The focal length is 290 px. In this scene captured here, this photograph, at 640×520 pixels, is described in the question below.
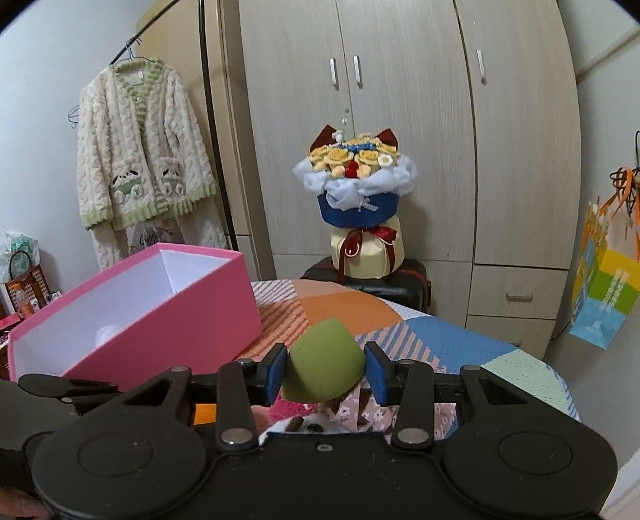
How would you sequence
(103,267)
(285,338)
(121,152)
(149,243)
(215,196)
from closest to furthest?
(285,338), (121,152), (103,267), (215,196), (149,243)

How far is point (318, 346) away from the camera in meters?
0.129

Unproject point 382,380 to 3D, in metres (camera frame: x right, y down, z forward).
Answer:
(0.021, 0.034, 0.100)

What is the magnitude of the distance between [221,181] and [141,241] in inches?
35.59

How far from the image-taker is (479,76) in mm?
581

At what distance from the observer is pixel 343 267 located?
2.489ft

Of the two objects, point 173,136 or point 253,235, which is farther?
point 253,235

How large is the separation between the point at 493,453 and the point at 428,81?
876 millimetres

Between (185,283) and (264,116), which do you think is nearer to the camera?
(185,283)

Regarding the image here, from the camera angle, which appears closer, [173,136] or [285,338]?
[285,338]

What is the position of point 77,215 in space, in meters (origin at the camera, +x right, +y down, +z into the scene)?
(-1.271, -0.347, 1.119)

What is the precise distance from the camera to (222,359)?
312 millimetres

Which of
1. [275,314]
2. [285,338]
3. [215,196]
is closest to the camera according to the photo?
[285,338]

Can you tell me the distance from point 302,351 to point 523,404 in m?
0.092

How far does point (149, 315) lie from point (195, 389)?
177 mm

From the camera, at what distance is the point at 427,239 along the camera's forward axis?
2.831ft

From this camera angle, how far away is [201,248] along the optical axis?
0.358 metres

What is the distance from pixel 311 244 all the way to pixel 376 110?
1.620 feet

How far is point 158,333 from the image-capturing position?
23.5 centimetres

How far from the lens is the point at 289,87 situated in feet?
2.577

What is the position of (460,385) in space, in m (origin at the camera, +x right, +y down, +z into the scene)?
(0.043, 0.032, 0.082)

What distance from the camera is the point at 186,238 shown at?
1.193m

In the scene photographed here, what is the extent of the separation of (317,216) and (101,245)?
789 millimetres
